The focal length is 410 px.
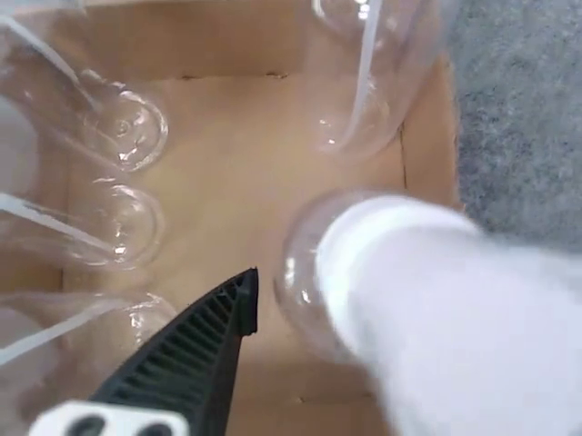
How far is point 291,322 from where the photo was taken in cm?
19.8

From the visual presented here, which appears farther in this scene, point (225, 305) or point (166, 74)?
point (166, 74)

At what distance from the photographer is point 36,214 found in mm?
205

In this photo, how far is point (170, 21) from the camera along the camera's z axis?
0.182 meters

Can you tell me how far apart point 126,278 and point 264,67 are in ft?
0.420

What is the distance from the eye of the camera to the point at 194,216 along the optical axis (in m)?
0.204

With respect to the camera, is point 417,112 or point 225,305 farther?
point 417,112

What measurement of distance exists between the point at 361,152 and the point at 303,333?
96mm

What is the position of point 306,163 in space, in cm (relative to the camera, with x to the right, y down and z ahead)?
(0.3, -2.9, 21.2)

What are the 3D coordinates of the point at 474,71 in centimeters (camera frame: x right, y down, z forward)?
(9.7, -8.2, 22.7)

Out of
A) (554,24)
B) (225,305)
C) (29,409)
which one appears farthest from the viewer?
(554,24)

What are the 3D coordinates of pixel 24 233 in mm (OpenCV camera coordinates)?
(-135, 7, 202)

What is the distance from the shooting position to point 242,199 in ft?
0.678

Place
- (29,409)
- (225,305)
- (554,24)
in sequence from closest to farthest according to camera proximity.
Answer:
(225,305) < (29,409) < (554,24)

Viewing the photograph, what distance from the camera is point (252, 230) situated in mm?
203

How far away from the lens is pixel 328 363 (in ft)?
0.635

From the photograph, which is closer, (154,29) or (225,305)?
(225,305)

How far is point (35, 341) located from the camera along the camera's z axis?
0.190 metres

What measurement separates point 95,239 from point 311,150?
0.117m

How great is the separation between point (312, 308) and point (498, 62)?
170mm

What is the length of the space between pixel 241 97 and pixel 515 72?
0.496ft

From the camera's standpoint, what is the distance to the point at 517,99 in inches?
8.78

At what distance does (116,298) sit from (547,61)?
262mm
